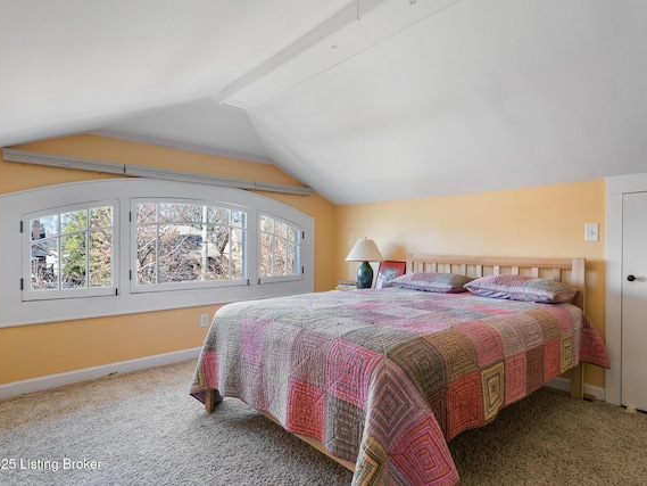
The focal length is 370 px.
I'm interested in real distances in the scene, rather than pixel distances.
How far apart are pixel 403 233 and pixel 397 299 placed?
149 centimetres

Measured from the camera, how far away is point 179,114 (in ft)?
10.9

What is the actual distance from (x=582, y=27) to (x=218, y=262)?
3.53m

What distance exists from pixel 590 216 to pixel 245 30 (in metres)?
2.69

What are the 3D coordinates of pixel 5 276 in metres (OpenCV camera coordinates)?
(-2.37, 0.25, 2.86)

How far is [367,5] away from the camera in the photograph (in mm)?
1832

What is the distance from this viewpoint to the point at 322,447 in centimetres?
167

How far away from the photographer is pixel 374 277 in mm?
4409

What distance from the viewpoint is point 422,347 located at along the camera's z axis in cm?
151

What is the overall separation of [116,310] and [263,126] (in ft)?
7.09

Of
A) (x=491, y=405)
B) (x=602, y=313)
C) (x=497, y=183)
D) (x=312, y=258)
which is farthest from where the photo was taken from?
(x=312, y=258)

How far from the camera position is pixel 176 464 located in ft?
6.30

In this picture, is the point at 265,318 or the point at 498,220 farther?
the point at 498,220

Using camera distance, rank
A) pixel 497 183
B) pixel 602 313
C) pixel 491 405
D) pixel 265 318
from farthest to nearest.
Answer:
pixel 497 183
pixel 602 313
pixel 265 318
pixel 491 405

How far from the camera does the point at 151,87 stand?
7.51ft

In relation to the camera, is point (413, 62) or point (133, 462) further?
point (413, 62)

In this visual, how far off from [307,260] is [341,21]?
3091 mm

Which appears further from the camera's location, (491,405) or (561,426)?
(561,426)

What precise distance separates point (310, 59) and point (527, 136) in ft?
5.26

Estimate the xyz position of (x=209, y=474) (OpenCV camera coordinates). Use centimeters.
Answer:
(-56, 113, 184)

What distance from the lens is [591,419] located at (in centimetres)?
236

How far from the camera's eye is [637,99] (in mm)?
2036

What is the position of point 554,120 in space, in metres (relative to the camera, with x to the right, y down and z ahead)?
(1.53, -0.81, 2.38)
